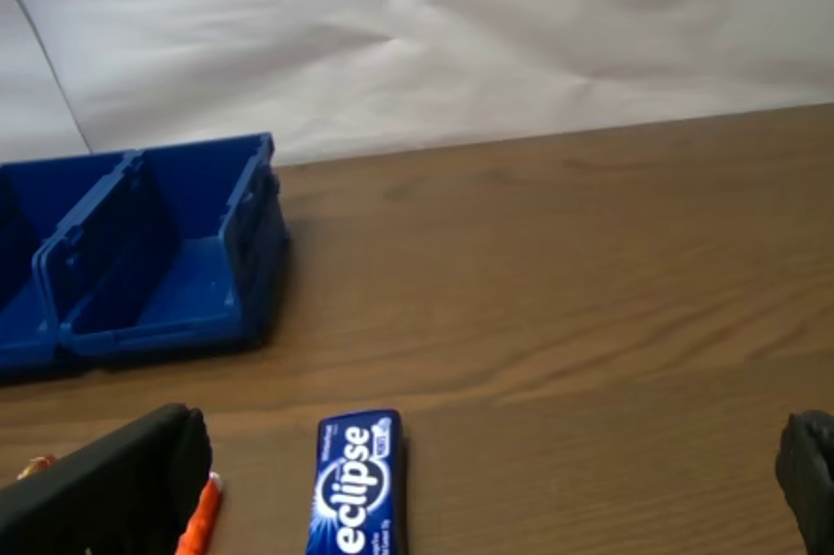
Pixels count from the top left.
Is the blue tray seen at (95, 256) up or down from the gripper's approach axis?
down
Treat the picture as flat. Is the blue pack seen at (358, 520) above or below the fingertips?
below
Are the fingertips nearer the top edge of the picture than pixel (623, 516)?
yes
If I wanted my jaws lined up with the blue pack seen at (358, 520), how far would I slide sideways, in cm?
left 5.9
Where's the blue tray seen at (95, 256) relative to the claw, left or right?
left
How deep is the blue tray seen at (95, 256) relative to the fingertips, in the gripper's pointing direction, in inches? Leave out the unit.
9.2
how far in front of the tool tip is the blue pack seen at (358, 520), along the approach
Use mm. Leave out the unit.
87
